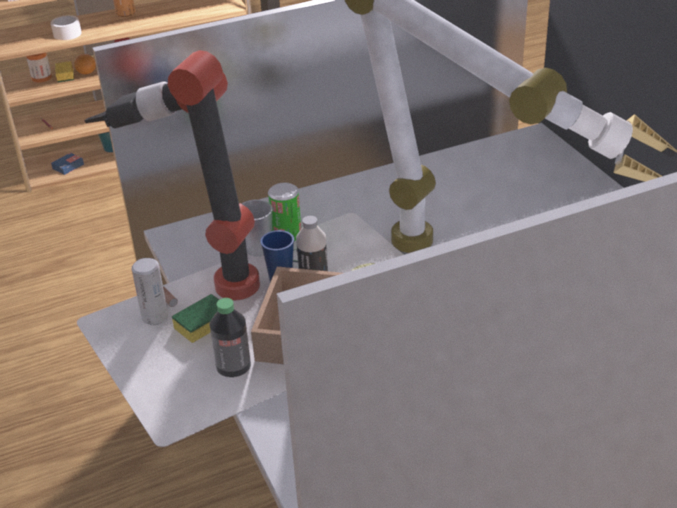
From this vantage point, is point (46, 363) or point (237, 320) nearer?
point (237, 320)

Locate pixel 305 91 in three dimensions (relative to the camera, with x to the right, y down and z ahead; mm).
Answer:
(-80, -391, 2418)

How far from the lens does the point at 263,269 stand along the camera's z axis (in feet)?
7.044

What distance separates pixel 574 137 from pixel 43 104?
8.012 feet

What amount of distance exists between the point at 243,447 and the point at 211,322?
816 mm

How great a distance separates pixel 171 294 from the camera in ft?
6.763

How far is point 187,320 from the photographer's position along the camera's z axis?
197.1cm

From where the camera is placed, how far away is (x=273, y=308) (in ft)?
6.520

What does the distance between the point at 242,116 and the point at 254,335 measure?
700 millimetres

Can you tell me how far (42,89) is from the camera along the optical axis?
135.78 inches

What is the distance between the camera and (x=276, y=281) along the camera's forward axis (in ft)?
6.538

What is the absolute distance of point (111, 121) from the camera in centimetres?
191.7

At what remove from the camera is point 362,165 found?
8.566 ft

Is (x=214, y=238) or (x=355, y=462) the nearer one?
(x=355, y=462)

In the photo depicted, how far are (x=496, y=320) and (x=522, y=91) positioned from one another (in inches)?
17.92

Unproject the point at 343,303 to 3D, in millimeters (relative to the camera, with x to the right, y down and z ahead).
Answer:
(7, 62, 1259)

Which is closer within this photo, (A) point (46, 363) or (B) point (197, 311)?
(B) point (197, 311)
